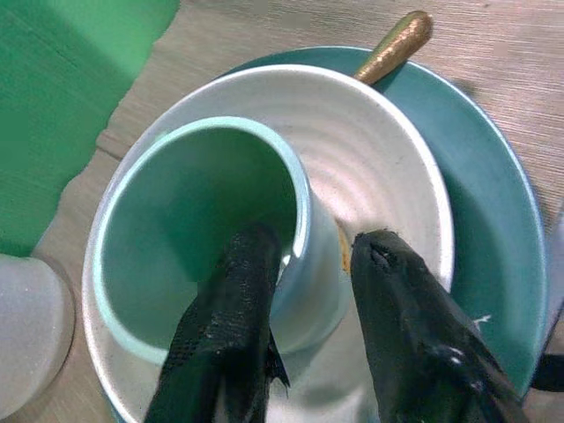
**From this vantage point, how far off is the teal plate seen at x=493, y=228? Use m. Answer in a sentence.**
Seen from the camera, the teal plate seen at x=493, y=228 lies at a depth of 0.148 meters.

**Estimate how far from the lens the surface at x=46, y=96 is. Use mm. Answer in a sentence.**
Measured from the camera, the surface at x=46, y=96 is 265 millimeters away.

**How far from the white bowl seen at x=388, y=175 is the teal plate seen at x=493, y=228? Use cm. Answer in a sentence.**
As the crow flies, the teal plate seen at x=493, y=228 to the white bowl seen at x=388, y=175 is 5.0 centimeters.

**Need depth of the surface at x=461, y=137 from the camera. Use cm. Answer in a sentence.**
The surface at x=461, y=137 sits 16.1 centimeters from the camera.

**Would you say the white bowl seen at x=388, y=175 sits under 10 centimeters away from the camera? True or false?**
False.

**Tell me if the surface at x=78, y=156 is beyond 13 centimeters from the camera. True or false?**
True.

